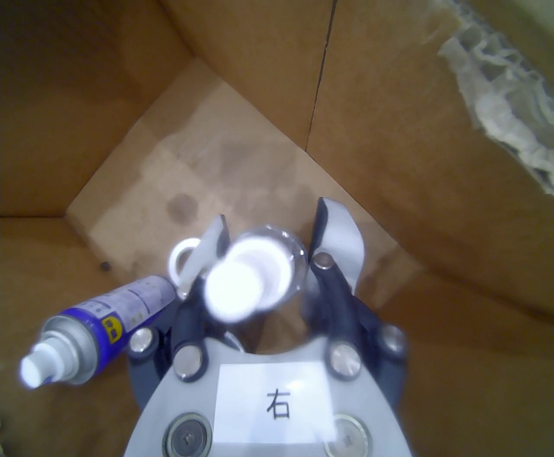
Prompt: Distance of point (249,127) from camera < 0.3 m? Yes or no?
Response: yes

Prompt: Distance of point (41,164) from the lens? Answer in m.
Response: It's roughly 0.166 m from the lens.

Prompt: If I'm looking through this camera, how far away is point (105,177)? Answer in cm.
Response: The camera is 20.7 cm from point (105,177).

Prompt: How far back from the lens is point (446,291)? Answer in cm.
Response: 13.1 cm, roughly.

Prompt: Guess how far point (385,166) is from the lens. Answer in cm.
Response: 9.6 cm or so.

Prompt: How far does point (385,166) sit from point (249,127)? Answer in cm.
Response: Somewhere around 13.3 cm.

